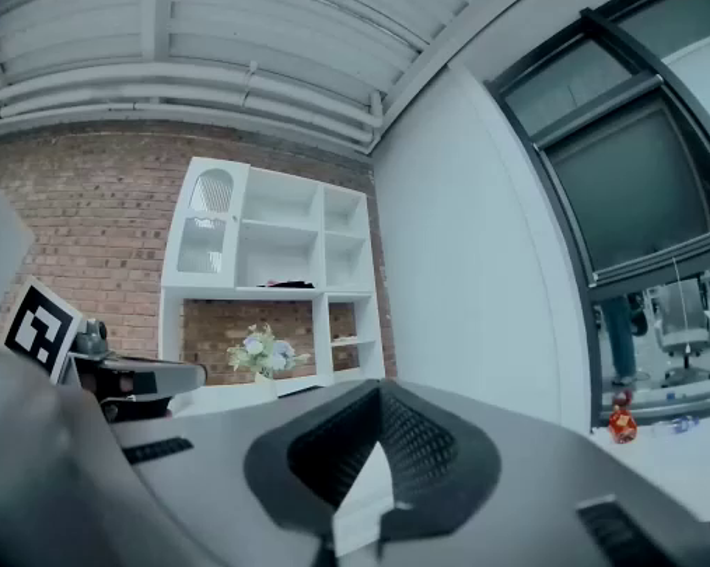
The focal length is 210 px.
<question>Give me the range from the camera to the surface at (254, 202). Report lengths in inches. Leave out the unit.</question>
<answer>45.5</answer>
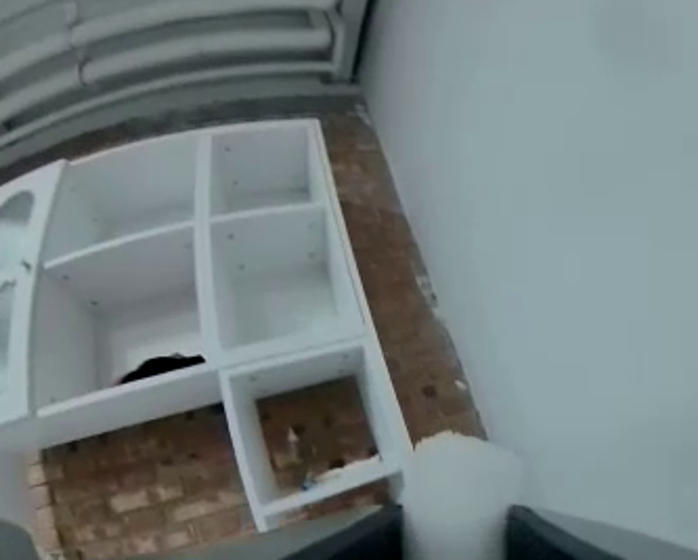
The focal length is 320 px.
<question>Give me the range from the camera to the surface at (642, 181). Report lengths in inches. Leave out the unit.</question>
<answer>12.1</answer>
